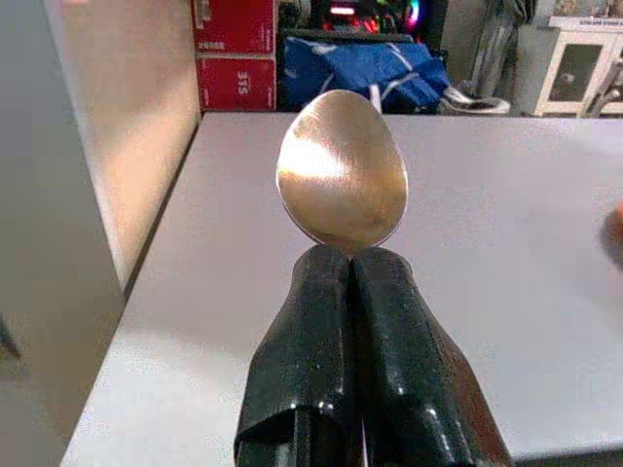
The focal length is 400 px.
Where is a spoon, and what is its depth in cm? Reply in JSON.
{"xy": [342, 184], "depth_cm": 12.7}
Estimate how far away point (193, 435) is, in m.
0.17
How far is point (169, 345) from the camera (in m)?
0.22
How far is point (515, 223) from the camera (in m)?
0.38
